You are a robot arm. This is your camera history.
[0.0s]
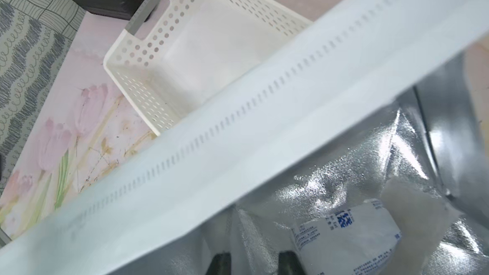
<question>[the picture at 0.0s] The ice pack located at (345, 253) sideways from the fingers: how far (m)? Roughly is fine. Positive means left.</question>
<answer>-0.08</answer>
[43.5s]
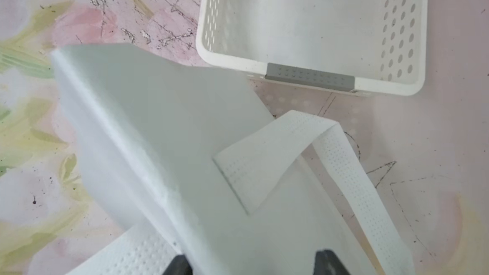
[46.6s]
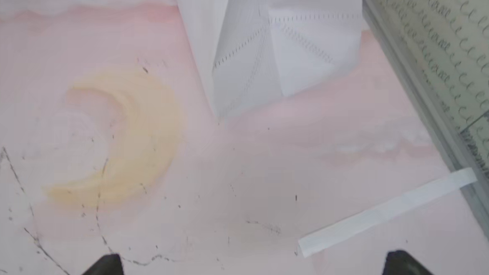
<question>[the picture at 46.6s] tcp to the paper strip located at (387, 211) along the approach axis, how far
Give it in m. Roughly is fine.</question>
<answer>0.14</answer>
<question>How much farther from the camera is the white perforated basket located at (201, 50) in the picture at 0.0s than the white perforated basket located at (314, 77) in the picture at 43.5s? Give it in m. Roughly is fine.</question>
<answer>0.23</answer>
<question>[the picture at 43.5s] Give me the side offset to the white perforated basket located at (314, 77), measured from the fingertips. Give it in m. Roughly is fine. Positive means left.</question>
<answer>-0.05</answer>
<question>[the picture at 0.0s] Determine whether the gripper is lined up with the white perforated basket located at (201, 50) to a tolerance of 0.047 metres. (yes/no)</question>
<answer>no</answer>
